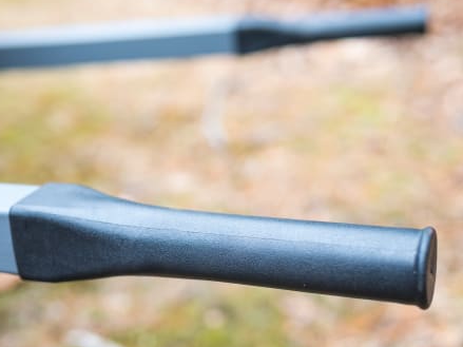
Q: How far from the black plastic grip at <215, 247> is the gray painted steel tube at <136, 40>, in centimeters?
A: 44.5 centimetres.
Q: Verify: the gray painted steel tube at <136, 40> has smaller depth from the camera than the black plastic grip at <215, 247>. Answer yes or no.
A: No.
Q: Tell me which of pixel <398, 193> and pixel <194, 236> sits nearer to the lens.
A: Pixel <194, 236>.
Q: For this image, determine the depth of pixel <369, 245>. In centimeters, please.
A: 43.2 centimetres.
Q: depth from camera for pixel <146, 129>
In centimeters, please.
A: 101.8 centimetres.
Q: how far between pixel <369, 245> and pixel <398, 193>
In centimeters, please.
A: 42.3 centimetres.
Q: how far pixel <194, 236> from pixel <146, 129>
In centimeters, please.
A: 56.9 centimetres.
